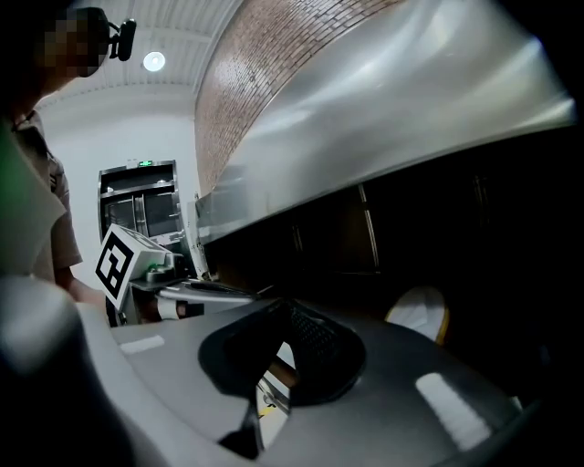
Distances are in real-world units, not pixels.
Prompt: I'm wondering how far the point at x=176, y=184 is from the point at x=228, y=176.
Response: Around 3.84m

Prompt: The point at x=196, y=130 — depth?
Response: Around 2.84m

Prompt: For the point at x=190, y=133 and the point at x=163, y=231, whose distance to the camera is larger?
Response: The point at x=190, y=133

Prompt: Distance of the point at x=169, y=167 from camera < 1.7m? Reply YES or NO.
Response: NO

